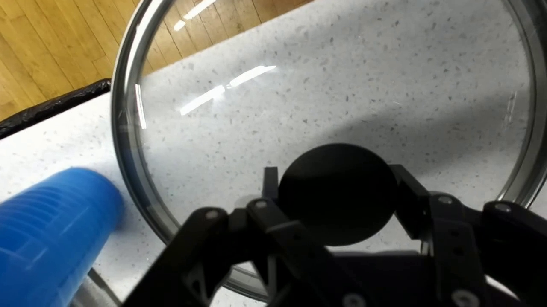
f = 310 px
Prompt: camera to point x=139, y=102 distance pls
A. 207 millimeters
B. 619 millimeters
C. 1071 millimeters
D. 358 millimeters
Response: A

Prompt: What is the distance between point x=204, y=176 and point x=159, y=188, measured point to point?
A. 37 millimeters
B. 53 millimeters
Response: A

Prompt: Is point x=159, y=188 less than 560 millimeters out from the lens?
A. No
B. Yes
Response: B

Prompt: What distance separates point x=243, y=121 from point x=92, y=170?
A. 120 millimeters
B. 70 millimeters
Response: A

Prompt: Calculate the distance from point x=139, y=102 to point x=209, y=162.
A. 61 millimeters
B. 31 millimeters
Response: A

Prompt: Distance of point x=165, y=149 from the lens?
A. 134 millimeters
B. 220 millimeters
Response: B

